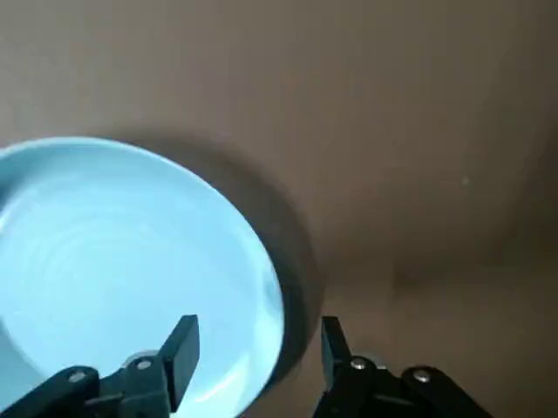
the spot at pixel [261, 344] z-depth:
194 mm
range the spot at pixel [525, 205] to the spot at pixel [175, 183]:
181 mm
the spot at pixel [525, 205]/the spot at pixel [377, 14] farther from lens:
the spot at pixel [525, 205]
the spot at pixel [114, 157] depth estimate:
156 mm
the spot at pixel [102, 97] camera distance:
158 mm
